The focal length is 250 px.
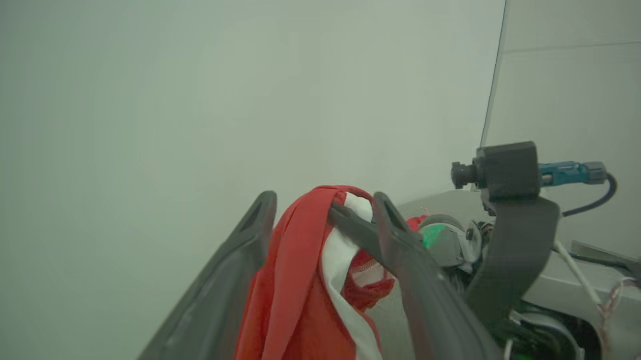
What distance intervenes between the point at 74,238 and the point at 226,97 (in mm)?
394

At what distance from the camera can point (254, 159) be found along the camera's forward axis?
0.607 metres

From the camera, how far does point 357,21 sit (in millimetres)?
651

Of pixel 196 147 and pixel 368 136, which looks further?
pixel 368 136

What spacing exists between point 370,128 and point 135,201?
27.16 inches

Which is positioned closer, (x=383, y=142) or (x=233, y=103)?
(x=233, y=103)

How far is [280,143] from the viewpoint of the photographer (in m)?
0.638

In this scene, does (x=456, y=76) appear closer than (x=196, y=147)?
No

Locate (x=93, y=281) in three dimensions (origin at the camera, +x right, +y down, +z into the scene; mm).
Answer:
(-458, 180, 457)

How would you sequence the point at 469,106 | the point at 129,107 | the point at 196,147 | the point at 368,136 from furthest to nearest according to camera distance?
the point at 469,106, the point at 368,136, the point at 196,147, the point at 129,107

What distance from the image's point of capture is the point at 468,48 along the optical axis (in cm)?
95.4

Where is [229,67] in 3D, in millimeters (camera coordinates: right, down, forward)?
(-196, -260, 498)

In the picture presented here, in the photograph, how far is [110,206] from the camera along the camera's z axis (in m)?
0.443

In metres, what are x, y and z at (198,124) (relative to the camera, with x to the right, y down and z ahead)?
(-0.259, -0.141, 0.498)

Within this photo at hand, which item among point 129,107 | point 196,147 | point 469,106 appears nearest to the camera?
point 129,107

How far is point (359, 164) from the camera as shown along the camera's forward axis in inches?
33.53

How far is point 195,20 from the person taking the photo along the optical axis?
1.414 ft

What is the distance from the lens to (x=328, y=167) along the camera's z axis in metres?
0.774

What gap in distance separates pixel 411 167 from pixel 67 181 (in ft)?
3.488

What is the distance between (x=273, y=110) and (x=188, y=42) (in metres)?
0.218

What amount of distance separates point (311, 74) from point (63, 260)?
2.156 feet

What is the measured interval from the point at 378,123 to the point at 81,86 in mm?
763

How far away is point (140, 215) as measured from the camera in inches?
18.89
